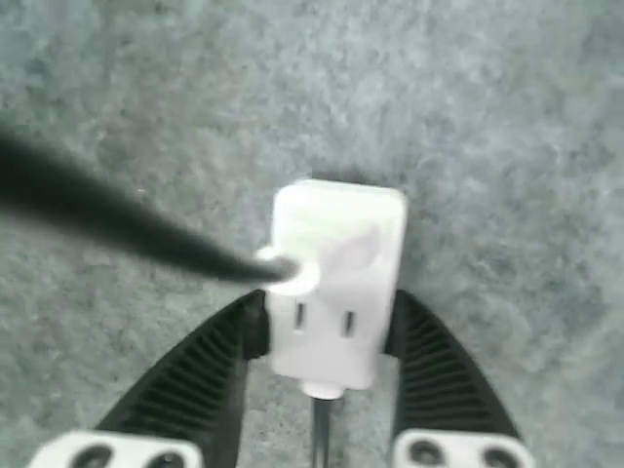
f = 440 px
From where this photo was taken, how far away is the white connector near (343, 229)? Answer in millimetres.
It's 103 millimetres away.

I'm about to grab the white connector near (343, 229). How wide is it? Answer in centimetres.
roughly 2.7 centimetres

